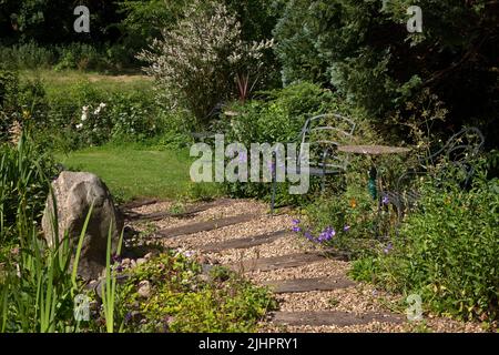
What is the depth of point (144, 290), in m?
4.97
